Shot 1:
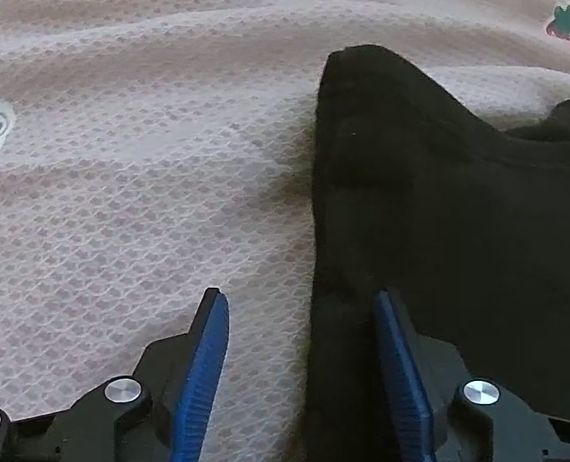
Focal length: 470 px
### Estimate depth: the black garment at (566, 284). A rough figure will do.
13 cm

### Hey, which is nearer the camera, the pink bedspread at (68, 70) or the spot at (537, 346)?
the spot at (537, 346)

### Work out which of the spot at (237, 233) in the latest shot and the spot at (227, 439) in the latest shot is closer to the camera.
the spot at (227, 439) in the latest shot

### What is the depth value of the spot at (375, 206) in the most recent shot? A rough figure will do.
14 cm

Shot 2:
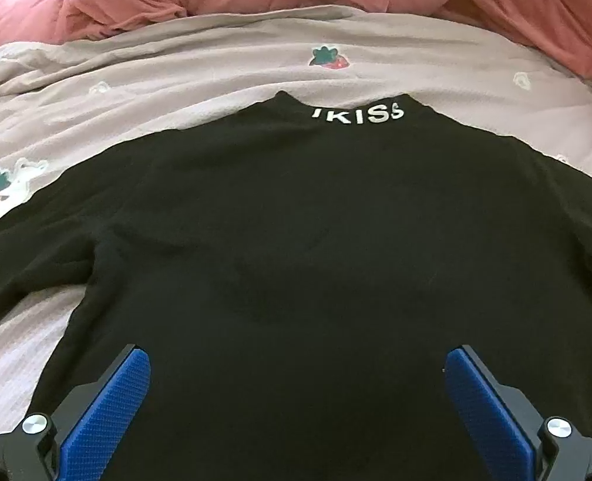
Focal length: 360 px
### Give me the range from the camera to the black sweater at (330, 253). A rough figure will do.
24 cm

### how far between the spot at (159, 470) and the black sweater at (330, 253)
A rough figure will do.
17 cm

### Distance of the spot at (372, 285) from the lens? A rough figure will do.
22 cm

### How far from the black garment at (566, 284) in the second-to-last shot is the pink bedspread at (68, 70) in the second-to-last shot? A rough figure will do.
20 cm

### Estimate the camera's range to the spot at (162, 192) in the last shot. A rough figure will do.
27 cm

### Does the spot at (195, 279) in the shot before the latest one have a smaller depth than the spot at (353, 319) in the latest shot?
yes

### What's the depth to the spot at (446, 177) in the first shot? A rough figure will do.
15 cm

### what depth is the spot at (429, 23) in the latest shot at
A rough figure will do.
46 cm

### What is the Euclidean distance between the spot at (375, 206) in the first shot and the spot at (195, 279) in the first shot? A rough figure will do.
6 cm

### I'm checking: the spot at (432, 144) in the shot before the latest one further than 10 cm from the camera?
yes

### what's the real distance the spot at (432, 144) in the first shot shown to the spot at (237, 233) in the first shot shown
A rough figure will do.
7 cm

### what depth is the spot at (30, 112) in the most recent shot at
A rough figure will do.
39 cm

